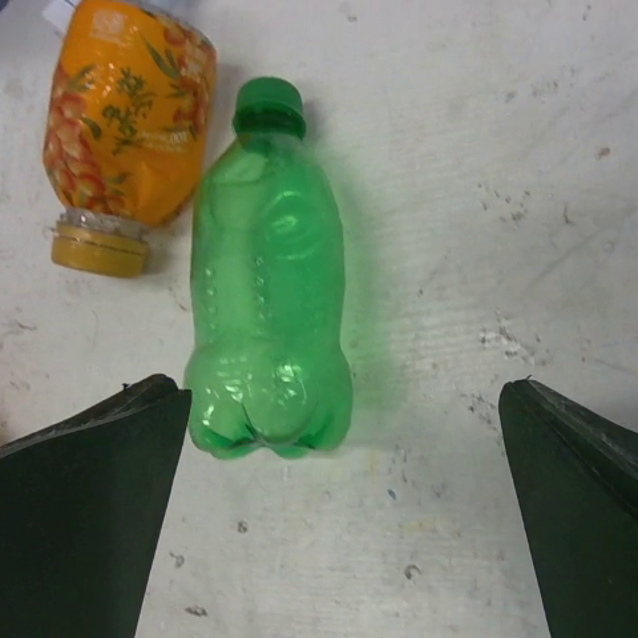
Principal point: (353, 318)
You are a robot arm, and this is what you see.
(1) What are the camera-frame x, y, z coordinates of the green bottle, in centimeters? The axes are x right, y forward, z up.
Solution: (-2.7, 18.8, -2.2)
